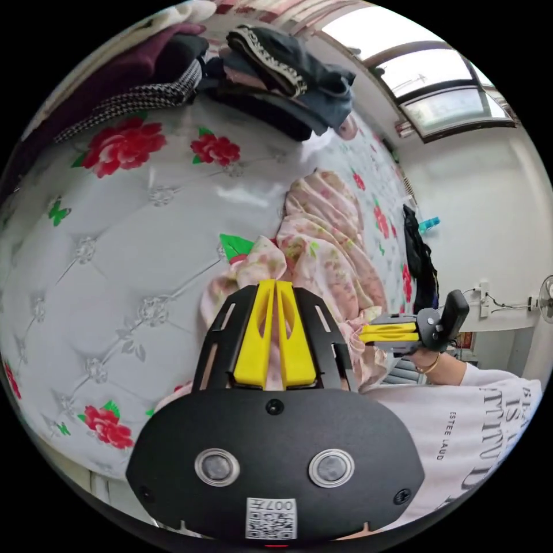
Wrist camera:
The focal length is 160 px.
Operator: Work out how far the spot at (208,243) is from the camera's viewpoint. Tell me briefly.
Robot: That's 18.8 cm.
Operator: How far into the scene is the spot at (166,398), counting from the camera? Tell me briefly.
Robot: Its depth is about 13.5 cm.
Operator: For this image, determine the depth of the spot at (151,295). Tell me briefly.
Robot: It's about 14.7 cm away.
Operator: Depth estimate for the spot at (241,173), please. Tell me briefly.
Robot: About 22.1 cm.
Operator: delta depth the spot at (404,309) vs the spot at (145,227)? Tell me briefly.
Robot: That's about 45.8 cm.
